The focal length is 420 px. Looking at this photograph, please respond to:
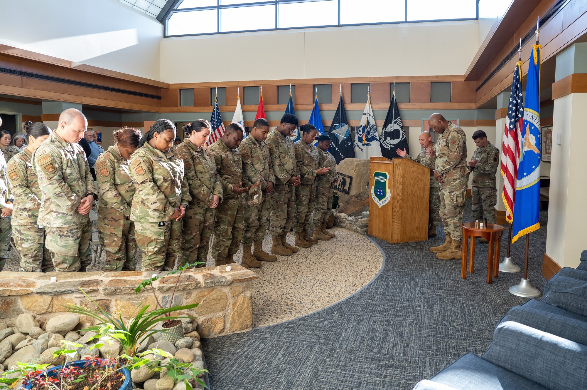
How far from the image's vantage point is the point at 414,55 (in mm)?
10422

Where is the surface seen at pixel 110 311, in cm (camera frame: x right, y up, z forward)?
(-118, -75, 269)

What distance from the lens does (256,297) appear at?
3703mm

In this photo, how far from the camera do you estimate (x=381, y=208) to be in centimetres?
607

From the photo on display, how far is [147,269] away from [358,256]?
2744 mm

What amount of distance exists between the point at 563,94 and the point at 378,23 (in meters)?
7.62

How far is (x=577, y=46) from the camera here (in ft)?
12.0

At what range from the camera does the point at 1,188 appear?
3828mm

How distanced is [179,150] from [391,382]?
252 cm

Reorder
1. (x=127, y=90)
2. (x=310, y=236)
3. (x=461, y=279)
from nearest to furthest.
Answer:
(x=461, y=279), (x=310, y=236), (x=127, y=90)

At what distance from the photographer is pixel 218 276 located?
287cm

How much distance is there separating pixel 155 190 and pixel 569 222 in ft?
11.8

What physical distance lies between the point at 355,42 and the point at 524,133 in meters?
7.62

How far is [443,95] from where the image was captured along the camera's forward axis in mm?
10383

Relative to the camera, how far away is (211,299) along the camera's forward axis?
2.85 metres

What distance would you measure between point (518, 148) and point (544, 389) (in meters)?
2.92

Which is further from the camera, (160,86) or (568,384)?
(160,86)

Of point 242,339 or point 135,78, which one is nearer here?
point 242,339

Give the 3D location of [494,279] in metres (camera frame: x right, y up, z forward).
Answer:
(2.01, -0.85, 4.19)

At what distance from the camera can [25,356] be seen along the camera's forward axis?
231cm

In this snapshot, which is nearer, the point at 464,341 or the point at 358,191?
the point at 464,341

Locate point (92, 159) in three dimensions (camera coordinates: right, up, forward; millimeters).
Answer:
(-2983, 527, 6223)

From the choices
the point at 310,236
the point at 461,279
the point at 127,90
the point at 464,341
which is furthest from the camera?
the point at 127,90
